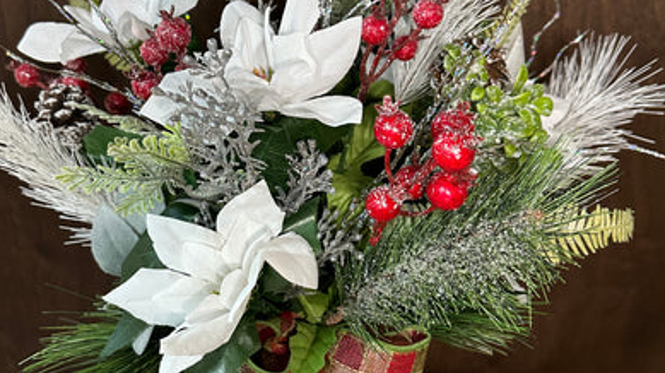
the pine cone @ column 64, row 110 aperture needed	3.8 cm
